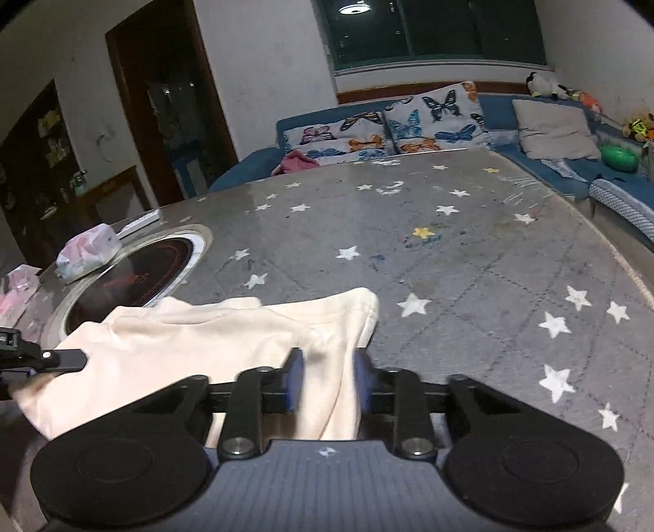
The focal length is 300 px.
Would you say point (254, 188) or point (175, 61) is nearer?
point (254, 188)

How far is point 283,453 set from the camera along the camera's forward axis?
5.4 centimetres

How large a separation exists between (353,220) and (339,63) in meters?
2.464

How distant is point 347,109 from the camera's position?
1618 mm

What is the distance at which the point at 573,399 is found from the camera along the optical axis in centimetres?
11.0

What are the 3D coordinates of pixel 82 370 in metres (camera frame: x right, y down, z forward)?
(-0.189, 0.067, 0.168)

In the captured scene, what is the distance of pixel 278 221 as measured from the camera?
1.236 ft

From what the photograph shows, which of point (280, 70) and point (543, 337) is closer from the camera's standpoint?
point (543, 337)

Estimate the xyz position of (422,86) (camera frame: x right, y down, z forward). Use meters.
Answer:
(0.675, -1.408, 1.775)

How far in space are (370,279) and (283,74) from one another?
195.5 cm

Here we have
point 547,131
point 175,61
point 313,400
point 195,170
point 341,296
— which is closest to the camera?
point 313,400

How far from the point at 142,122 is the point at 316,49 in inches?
58.33

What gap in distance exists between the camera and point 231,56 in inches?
60.10

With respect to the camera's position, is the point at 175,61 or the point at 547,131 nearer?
the point at 547,131

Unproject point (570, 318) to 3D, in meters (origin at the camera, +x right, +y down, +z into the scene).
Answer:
(0.158, 0.023, 0.150)

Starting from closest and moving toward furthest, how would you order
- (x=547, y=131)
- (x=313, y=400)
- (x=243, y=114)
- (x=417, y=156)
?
1. (x=313, y=400)
2. (x=417, y=156)
3. (x=547, y=131)
4. (x=243, y=114)

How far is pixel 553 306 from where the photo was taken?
16.3cm

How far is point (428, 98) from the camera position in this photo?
1444 millimetres

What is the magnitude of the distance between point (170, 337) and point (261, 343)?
7.4 centimetres

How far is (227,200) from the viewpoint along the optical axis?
52.9 cm

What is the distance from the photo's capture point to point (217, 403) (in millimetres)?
84

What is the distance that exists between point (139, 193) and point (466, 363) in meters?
2.681

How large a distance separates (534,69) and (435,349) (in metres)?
2.960
